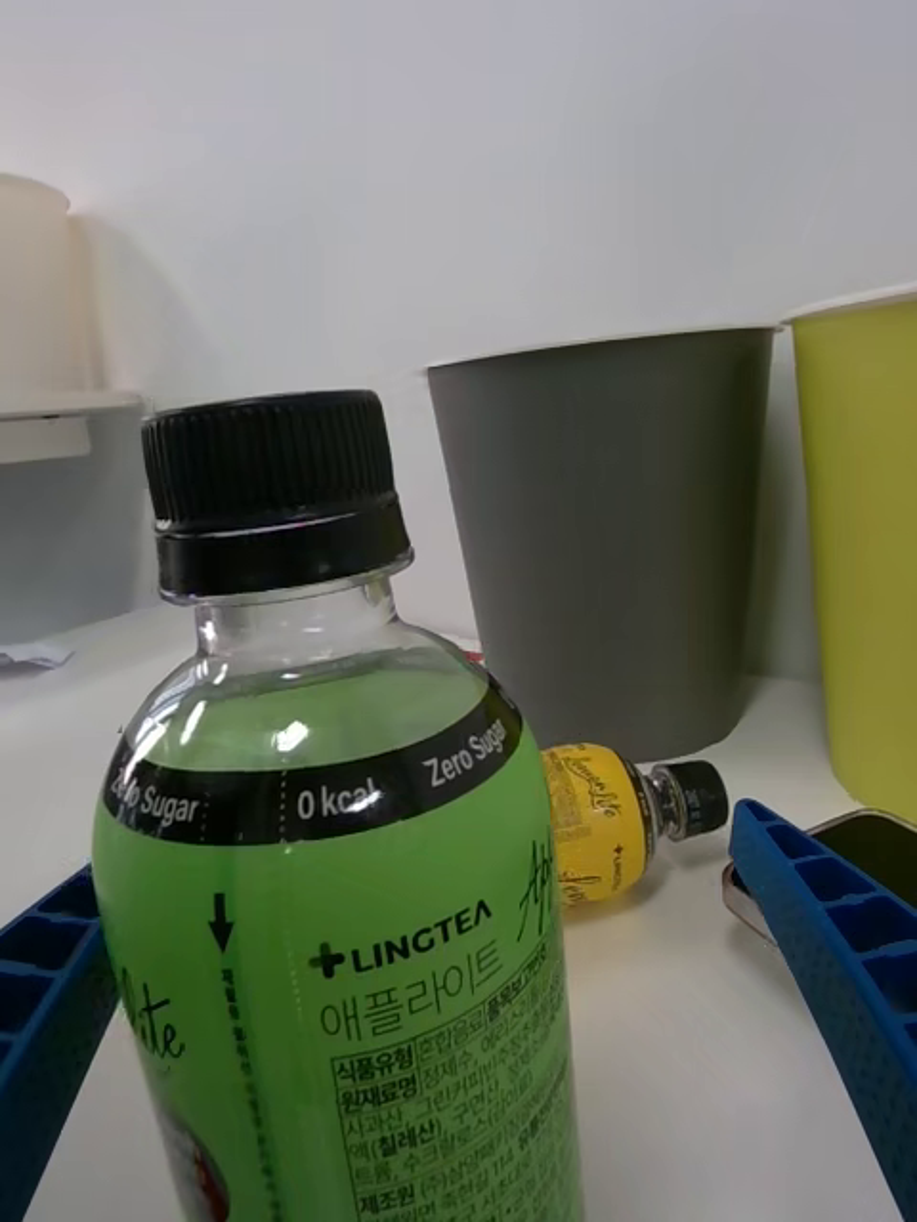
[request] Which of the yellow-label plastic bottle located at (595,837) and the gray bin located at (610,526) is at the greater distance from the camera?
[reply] The gray bin is more distant.
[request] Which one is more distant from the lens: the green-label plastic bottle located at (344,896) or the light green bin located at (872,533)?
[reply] The light green bin is deeper.
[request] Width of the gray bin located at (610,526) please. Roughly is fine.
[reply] Roughly 17 centimetres.
